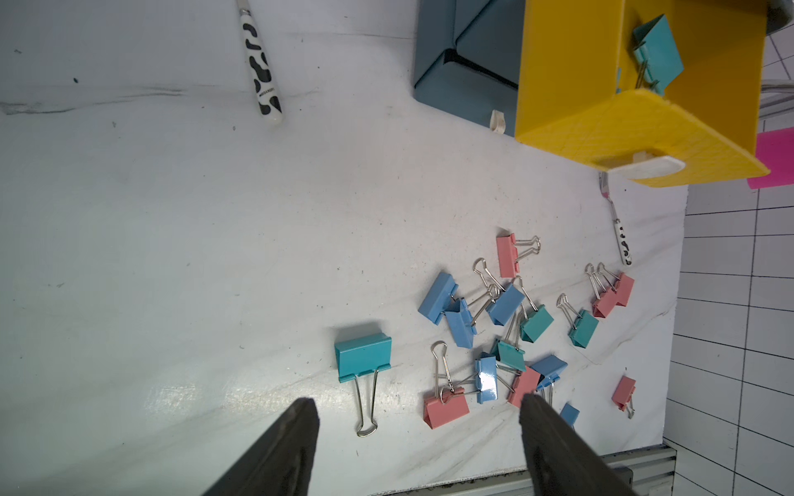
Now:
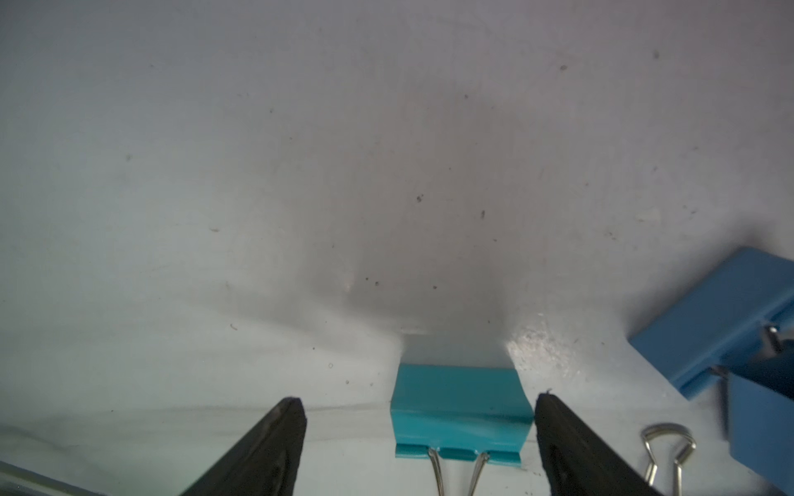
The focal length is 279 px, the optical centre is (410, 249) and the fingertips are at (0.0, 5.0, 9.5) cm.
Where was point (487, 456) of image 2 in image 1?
[378, 369]
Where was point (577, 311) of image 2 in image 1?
[400, 303]
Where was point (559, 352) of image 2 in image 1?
[396, 321]
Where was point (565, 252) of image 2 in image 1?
[391, 282]
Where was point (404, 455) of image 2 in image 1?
[344, 380]
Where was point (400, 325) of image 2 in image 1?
[332, 325]
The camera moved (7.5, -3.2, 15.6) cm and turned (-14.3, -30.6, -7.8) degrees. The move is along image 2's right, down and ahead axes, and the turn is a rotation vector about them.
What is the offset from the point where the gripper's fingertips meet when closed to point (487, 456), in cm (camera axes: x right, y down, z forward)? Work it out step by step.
Match in image 1: (378, 369)
Lens distortion: small
Corrected for the turn = (378, 369) rotated by (14.3, 30.6, 7.8) degrees = (519, 302)
Parallax in y = 302 - 456 = -154 px
Pixels from centre = 302 - 249 = 53 px
Depth = (focal length * move down - pixels from centre * move ahead) / parallax = (279 * (-3.2) - 53 * 15.6) / (-154) = (-892.8 - 826.8) / (-154) = -1719.6 / (-154) = 11.2 cm
Right of the camera: about 3.1 cm
Down from the camera: about 7.8 cm
Offset = (right, down, depth) - fingertips = (3.1, 7.8, 11.2) - (0.0, 5.0, 9.5) = (3.1, 2.8, 1.7) cm
If I closed now, would that point be between the fingertips? no
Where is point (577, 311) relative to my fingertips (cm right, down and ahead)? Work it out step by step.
Match in image 1: (400, 303)
Lens distortion: small, but non-square pixels can throw off triangulation
Depth by eye: about 10.8 cm
Right of the camera = (x - centre x) * depth / focal length = (577 - 410) * 10.8 / 279 = 6.5 cm
Down from the camera = (y - centre y) * depth / focal length = (311 - 249) * 10.8 / 279 = 2.4 cm
Offset = (right, down, depth) - fingertips = (6.5, 2.4, 10.8) - (0.0, 5.0, 9.5) = (6.5, -2.6, 1.3) cm
If I closed now, would that point be between the fingertips? no
